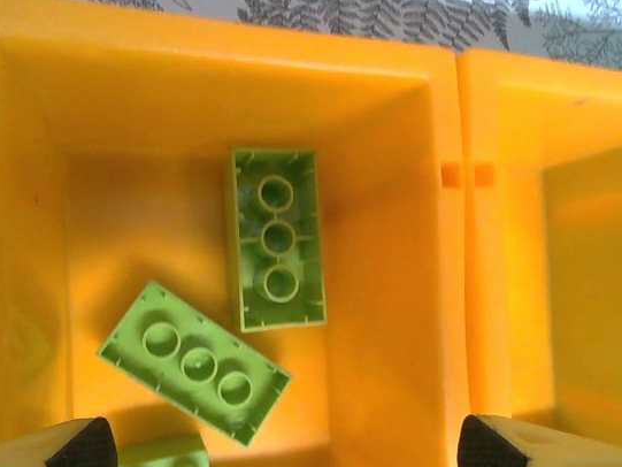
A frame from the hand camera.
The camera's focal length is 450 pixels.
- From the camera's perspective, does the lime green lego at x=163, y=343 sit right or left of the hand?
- Left.
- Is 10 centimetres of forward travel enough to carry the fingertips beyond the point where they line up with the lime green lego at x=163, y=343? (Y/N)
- Y.
